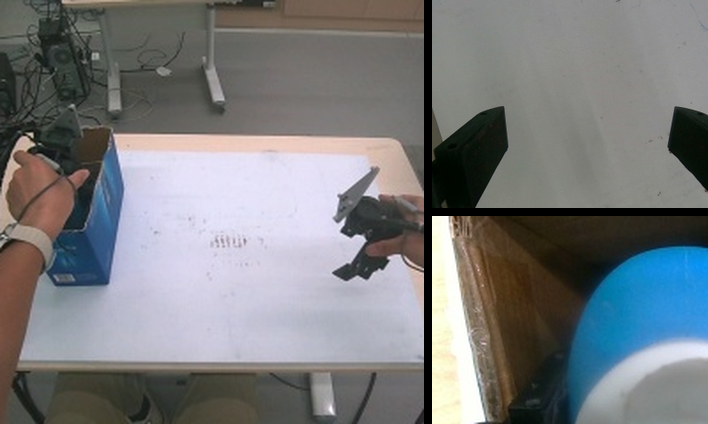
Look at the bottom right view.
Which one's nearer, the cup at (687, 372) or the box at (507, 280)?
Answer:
cup
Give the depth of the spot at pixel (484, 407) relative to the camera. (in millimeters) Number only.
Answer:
75
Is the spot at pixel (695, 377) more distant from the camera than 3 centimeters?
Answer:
yes
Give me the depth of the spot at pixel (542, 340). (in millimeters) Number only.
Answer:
95
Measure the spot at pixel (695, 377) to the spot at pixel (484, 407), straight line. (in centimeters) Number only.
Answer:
4.5
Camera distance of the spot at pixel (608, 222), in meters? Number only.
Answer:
0.097
